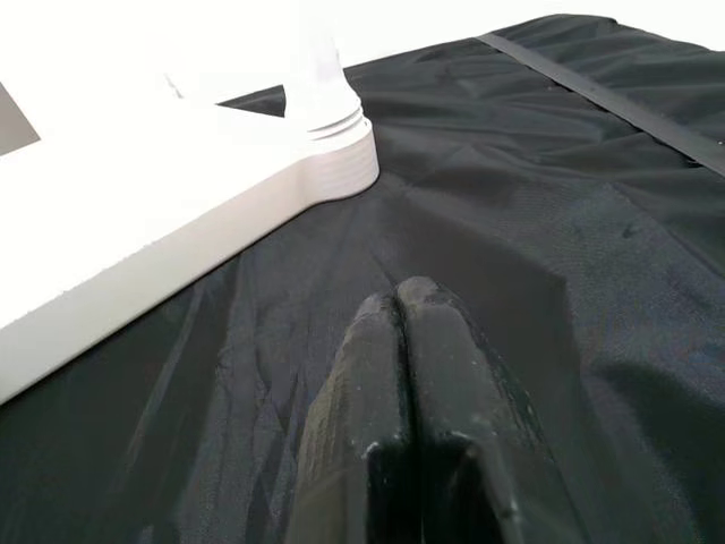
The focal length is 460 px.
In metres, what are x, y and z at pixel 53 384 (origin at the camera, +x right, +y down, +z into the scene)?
(-0.141, 0.054, 0.209)

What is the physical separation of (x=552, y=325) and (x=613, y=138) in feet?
0.543

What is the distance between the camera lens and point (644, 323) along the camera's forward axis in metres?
0.171

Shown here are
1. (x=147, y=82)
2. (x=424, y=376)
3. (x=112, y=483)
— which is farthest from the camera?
(x=147, y=82)

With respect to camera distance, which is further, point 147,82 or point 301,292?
point 147,82

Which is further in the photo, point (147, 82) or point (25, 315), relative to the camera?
point (147, 82)

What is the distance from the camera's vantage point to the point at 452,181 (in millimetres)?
281

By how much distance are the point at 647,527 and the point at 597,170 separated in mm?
195

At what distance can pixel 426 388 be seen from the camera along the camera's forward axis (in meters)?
0.062

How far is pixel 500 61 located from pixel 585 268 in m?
0.337

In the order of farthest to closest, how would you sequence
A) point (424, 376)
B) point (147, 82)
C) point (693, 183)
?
point (147, 82)
point (693, 183)
point (424, 376)

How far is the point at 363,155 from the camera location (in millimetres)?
289

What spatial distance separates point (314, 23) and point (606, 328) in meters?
0.217

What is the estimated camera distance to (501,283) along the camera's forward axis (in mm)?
202

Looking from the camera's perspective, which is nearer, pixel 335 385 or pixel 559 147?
pixel 335 385

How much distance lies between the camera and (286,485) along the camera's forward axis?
149 millimetres

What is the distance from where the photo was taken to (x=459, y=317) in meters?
0.074

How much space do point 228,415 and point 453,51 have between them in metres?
0.477

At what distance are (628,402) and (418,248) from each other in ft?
0.398

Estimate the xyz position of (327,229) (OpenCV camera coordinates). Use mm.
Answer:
(-20, -23, 276)

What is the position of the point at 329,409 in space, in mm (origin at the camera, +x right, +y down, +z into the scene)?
(-5, 20, 63)

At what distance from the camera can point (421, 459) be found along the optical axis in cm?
6.0

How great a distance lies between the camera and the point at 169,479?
156 millimetres
